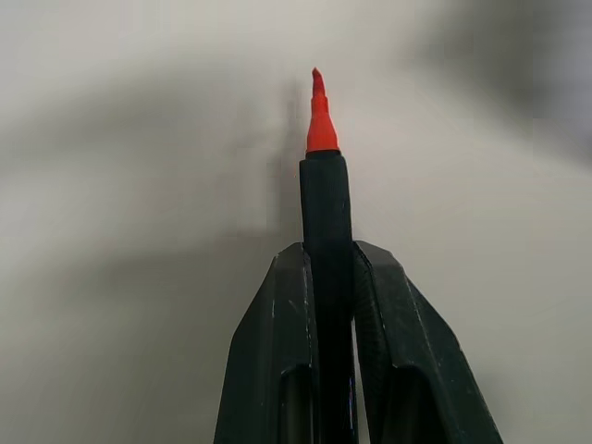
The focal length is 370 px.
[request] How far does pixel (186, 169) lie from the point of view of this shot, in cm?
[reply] Around 12.0 cm
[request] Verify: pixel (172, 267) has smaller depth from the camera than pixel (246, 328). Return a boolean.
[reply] False
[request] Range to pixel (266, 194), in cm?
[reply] Around 11.6 cm
